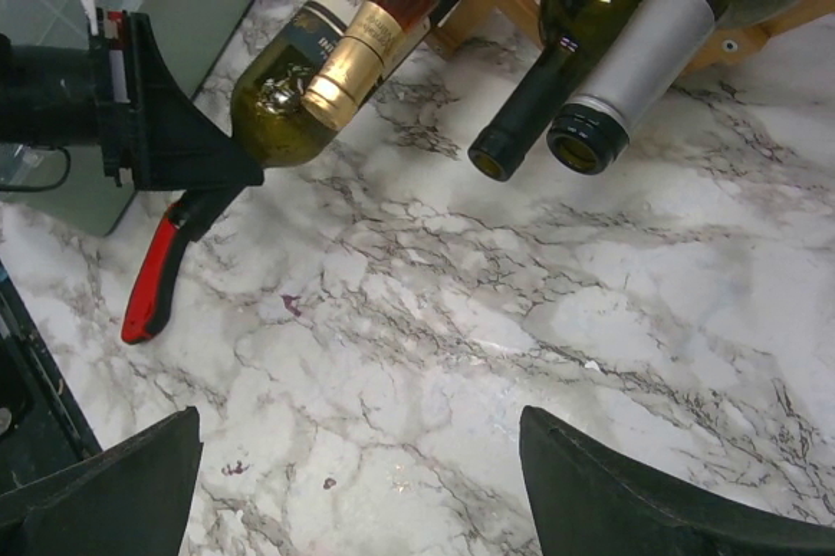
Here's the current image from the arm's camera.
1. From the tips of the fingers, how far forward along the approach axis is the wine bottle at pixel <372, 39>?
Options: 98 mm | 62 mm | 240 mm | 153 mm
240 mm
